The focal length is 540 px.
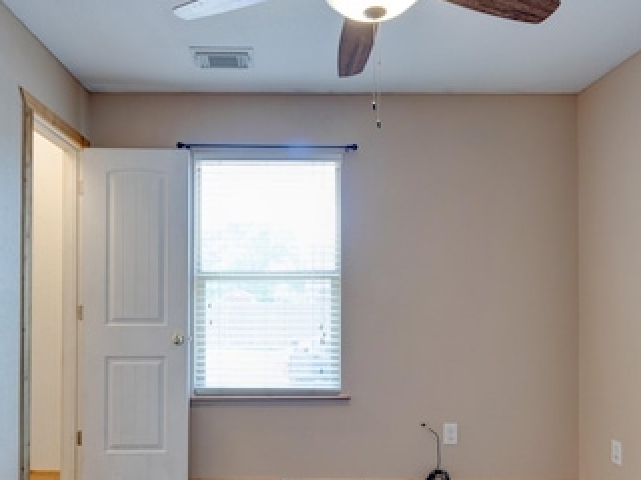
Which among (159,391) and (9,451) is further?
(159,391)

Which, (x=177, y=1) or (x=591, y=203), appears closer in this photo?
(x=177, y=1)

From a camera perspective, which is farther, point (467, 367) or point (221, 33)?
point (467, 367)

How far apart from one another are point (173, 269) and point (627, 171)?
2619 mm

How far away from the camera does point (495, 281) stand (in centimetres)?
348

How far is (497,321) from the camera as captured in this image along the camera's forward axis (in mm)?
3460

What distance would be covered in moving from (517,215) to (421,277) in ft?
2.37

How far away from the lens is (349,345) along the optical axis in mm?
3377

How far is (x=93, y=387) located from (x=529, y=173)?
3011 mm

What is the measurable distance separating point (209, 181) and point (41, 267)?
1.25 meters

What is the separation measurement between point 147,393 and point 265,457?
2.74 ft

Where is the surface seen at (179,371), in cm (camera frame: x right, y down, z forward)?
(-85, 79, 315)

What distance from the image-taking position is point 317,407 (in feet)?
10.9

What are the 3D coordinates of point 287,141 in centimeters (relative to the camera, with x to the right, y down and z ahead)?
(-22, -61, 346)

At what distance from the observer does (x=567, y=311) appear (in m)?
3.49

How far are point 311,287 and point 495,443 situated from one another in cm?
151

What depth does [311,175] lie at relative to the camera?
11.4 ft

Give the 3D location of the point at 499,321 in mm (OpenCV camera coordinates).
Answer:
(1117, 524, 3459)

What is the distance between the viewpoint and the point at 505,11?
6.25 ft

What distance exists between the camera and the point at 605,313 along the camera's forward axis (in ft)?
10.6

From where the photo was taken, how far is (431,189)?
351 cm
